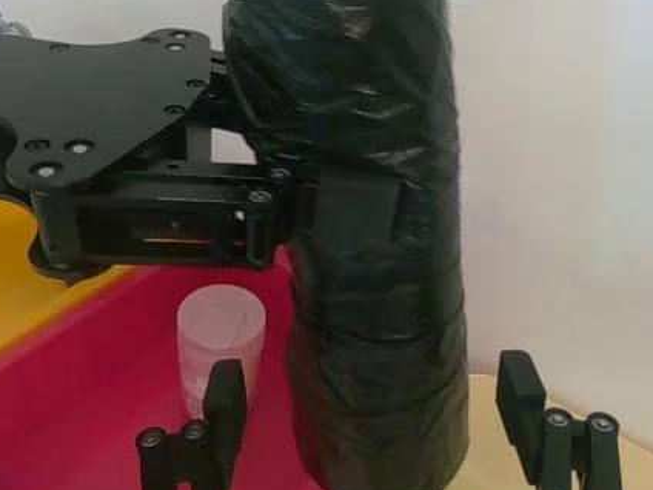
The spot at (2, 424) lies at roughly 329 millimetres from the camera.
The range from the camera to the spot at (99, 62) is 160 millimetres.
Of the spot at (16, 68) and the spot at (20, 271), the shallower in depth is the spot at (16, 68).
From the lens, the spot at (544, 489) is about 131 millimetres away.
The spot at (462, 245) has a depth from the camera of 338 millimetres.
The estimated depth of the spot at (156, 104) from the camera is 144 millimetres.
